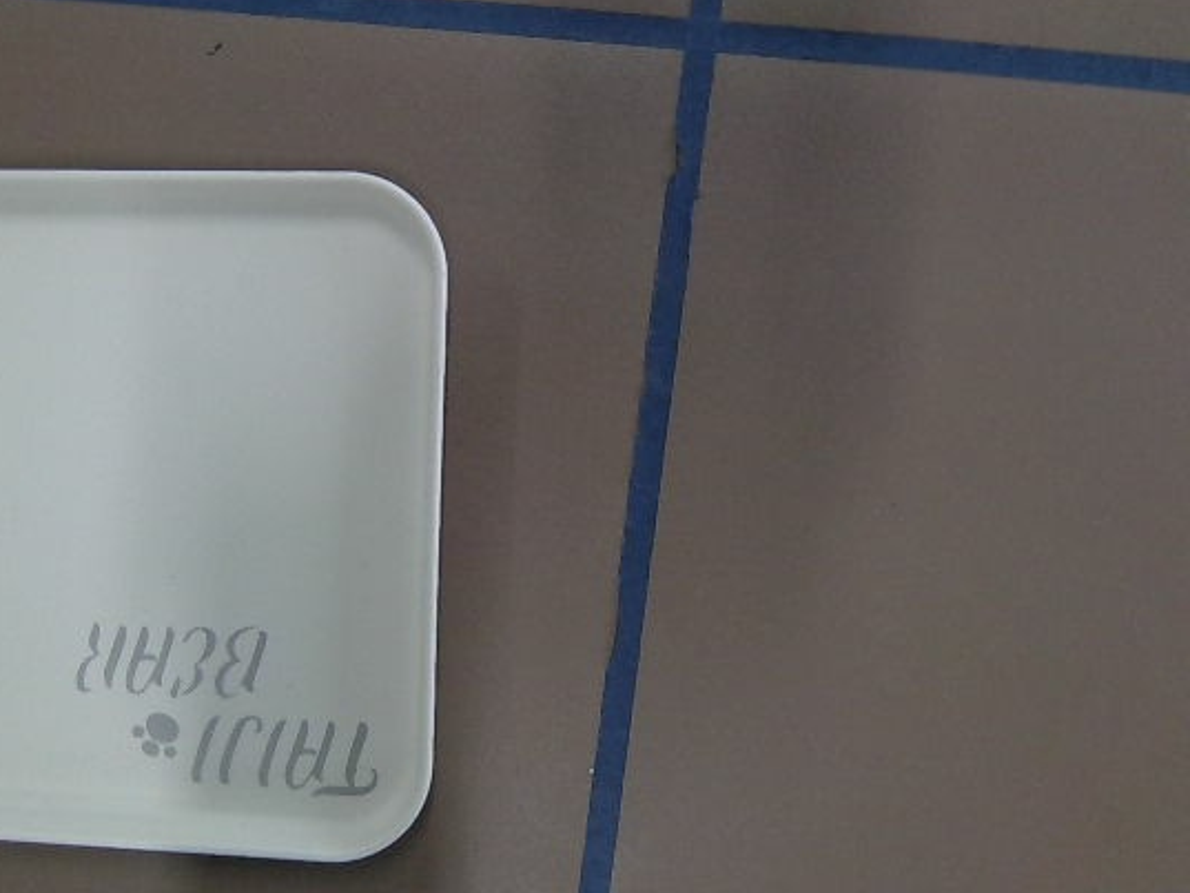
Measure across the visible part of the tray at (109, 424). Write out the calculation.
Actual size ≈ 22.6 cm
Edge pixels: (104, 845), (109, 174)
Apparent size = sqrt((109 - 104)^2 + (845 - 174)^2) = 671 px
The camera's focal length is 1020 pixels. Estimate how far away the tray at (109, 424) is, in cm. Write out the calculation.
Depth = focal length * actual size / apparent size = 1020 * 22.6 / 671 = 34.4 cm
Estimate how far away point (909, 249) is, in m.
0.33
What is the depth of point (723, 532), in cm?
33.3
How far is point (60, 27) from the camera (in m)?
0.35
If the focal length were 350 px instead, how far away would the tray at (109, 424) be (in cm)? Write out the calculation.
Depth = focal length * actual size / apparent size = 350 * 22.6 / 671 = 11.8 cm
